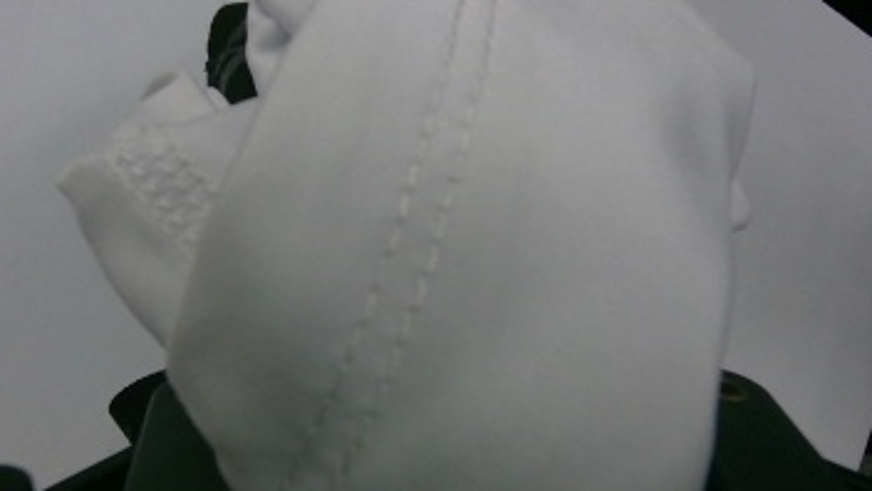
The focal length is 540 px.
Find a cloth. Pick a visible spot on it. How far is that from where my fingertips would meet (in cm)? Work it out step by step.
Where the fingertips would meet: at (427, 296), depth ≈ 11.4 cm
Cloth: at (476, 261), depth ≈ 5.9 cm
Forward = object depth - fingertip depth = 5.9 - 11.4 = -5.5 cm
Right of the fingertips ≈ 0.1 cm
Down from the fingertips ≈ -0.7 cm
Total distance = √(forward² + right² + down²) = √((-5.5)² + 0.1² + (-0.7)²) = 5.5 cm
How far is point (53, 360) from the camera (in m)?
0.169
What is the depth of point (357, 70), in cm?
6.3
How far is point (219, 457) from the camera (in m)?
0.066
